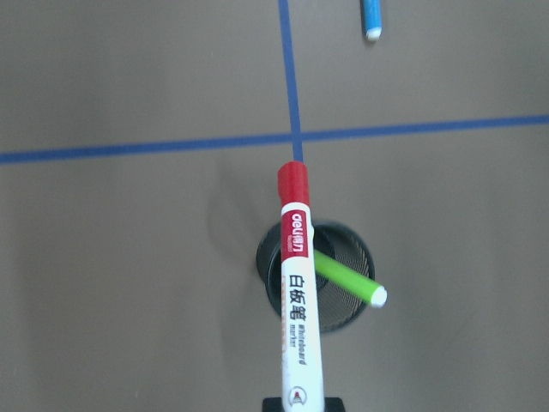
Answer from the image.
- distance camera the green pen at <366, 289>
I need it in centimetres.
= 30.7
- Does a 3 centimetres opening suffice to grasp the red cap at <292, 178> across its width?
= yes
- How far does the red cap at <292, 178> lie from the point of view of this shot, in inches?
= 8.4
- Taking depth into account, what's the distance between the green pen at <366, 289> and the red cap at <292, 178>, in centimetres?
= 13.8
